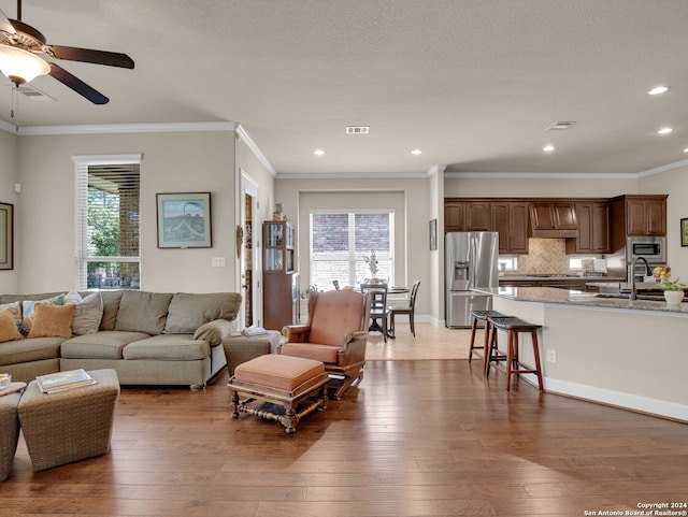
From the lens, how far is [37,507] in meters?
1.94

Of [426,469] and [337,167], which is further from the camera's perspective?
[337,167]

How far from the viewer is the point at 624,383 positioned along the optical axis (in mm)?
3186

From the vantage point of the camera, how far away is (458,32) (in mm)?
2752

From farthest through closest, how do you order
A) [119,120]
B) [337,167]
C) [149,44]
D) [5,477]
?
[337,167], [119,120], [149,44], [5,477]

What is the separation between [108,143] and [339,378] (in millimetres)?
4058

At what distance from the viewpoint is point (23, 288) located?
4.77m

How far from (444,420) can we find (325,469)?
112cm

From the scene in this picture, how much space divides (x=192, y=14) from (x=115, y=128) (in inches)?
111

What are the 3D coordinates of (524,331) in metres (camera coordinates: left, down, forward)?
(-1.71, 0.70, 3.60)

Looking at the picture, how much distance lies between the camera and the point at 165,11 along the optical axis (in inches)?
99.6

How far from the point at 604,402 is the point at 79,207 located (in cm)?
608

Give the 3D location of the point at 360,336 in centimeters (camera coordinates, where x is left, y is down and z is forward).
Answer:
(-16, 75, 363)

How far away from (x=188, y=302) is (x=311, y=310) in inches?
54.3

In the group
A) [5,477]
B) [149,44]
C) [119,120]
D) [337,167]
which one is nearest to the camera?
[5,477]

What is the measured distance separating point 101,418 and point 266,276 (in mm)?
3776

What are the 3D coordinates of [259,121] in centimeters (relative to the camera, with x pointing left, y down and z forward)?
(102, -165, 459)

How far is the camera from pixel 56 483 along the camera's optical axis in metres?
2.15

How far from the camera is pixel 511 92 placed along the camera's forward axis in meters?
3.76

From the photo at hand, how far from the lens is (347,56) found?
306 centimetres

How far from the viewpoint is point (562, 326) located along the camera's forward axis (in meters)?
3.54

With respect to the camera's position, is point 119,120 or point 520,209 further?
point 520,209
